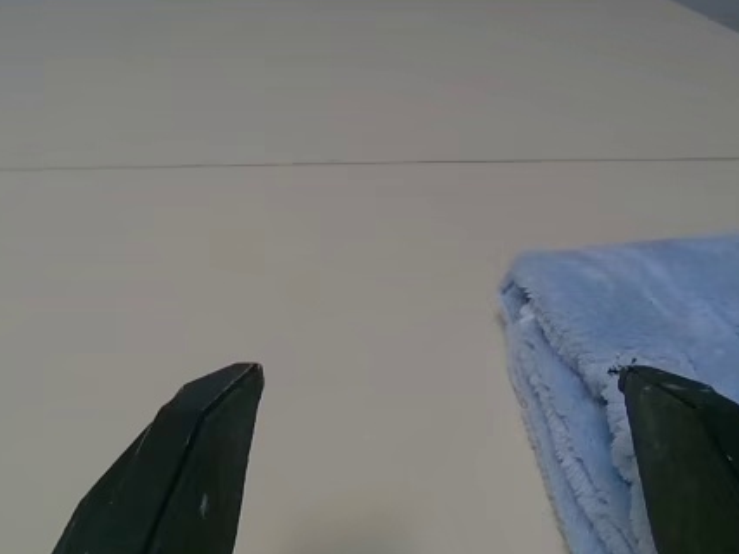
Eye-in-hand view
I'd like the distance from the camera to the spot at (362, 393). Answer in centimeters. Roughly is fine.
Estimated at 22cm.

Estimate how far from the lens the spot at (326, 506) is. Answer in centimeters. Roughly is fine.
18cm, roughly.

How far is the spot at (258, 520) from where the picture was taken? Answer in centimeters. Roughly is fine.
Close to 17cm.

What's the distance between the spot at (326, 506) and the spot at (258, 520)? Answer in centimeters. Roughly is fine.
Roughly 2cm in a straight line.

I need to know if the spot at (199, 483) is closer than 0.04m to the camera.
No.

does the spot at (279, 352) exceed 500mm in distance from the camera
No.

